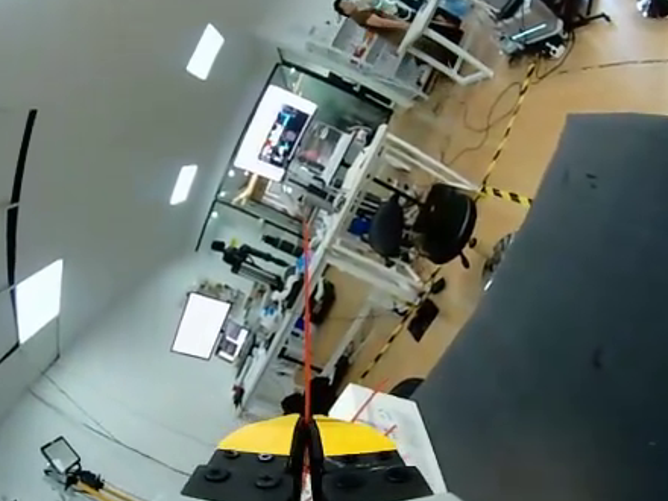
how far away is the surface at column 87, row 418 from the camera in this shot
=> About 188 cm
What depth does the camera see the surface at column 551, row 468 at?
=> About 17 cm
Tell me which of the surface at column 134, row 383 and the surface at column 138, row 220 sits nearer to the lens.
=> The surface at column 134, row 383
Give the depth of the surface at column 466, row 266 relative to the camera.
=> About 123 cm
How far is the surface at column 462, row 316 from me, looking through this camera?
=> About 158 cm
